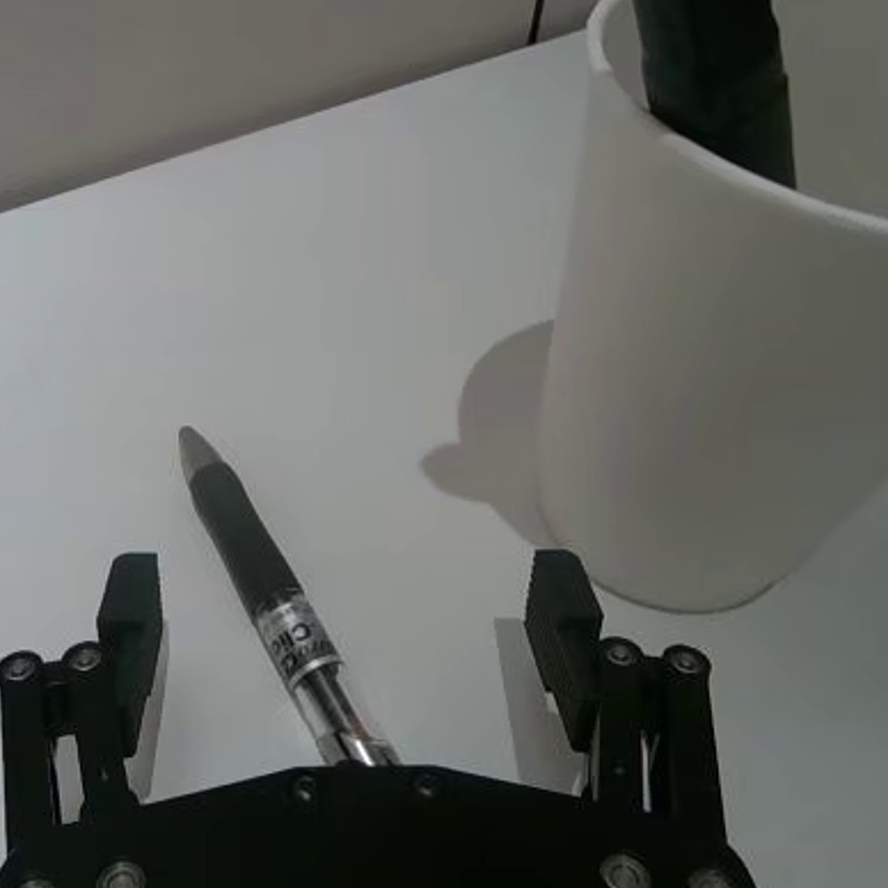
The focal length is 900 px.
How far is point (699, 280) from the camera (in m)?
0.130
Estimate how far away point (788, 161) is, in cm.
12.8
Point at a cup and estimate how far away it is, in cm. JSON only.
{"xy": [777, 394], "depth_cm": 13.9}
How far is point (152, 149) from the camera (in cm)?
31.7
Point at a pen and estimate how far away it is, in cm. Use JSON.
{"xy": [266, 584], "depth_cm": 19.1}
